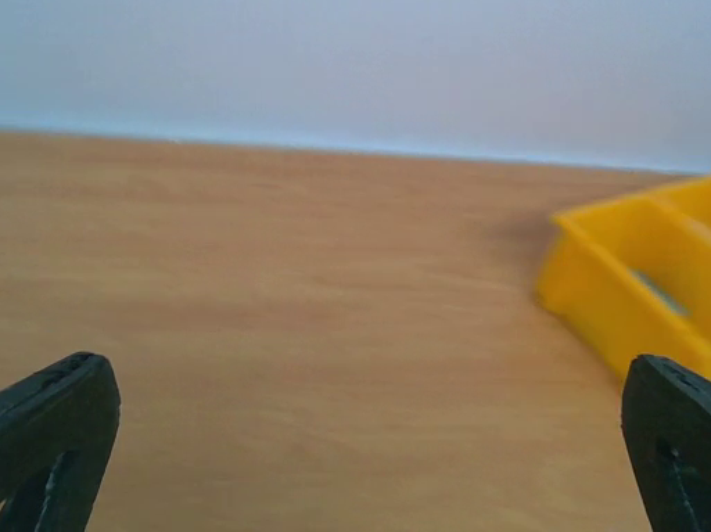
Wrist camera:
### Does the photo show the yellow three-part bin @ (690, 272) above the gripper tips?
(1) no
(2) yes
(2) yes

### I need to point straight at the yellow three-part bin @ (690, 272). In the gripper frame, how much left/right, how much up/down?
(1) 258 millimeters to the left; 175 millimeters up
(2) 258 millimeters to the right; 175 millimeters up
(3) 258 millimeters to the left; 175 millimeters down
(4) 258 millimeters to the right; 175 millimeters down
(4) 258 millimeters to the right; 175 millimeters down

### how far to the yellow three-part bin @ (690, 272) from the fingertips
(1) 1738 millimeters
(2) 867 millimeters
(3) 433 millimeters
(3) 433 millimeters

